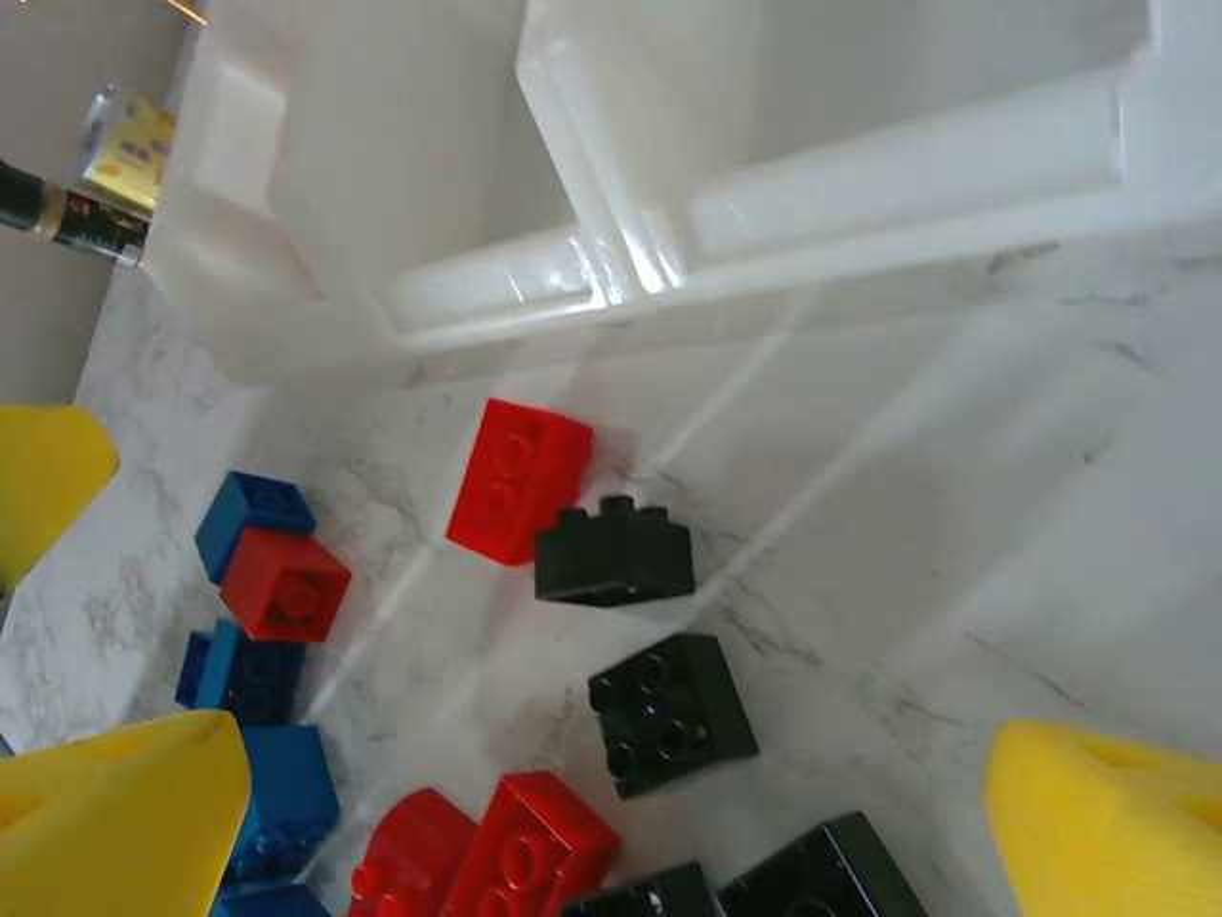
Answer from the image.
Tell me: the small can at [128, 132] or the studs-up black brick at [673, 721], which is nearer the camera? Answer in a sentence.
When the small can at [128, 132] and the studs-up black brick at [673, 721] are compared by distance to the camera, the closer is the studs-up black brick.
Exceeds 1.6 centimeters in width: the studs-up black brick at [673, 721]?
Yes
Based on this photo, what's the distance between the small can at [128, 132] and the studs-up black brick at [673, 721]? Answer in a sentence.
The direct distance between the small can at [128, 132] and the studs-up black brick at [673, 721] works out to 54 centimeters.
